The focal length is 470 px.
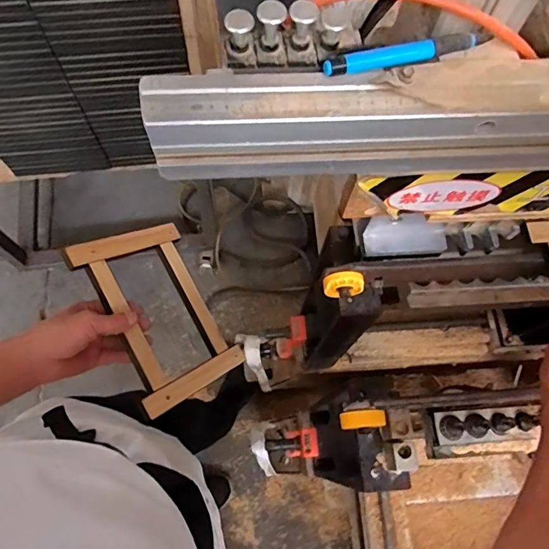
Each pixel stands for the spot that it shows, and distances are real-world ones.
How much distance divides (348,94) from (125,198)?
1.560 meters

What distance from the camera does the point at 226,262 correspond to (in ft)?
5.413

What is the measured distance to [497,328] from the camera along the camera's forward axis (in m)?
0.972

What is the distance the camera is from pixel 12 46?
663 mm

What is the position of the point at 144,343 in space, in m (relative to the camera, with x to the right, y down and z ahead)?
(-0.167, 0.089, 0.600)

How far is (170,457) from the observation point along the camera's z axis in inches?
19.69

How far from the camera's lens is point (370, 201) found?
43.9 centimetres

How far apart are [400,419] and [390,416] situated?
1.1 cm

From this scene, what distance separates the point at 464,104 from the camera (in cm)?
31.7

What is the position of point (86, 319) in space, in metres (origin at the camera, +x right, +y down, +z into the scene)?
(-0.215, 0.052, 0.534)

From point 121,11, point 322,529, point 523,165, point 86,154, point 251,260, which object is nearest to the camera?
point 523,165

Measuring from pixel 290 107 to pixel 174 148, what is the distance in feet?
0.297

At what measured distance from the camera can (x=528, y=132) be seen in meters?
0.360

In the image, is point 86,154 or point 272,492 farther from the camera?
point 272,492

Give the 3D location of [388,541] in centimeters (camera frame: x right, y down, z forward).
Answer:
(26.8, 62.9, 110.1)

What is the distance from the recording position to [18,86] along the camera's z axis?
0.730m

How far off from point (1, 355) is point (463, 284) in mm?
607

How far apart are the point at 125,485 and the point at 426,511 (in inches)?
51.63

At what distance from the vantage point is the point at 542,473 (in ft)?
1.261

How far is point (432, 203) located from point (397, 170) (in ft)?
0.256

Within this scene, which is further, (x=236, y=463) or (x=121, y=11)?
(x=236, y=463)

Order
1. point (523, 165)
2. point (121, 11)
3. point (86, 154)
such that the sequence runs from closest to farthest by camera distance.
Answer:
point (523, 165) < point (121, 11) < point (86, 154)

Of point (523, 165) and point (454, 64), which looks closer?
point (454, 64)
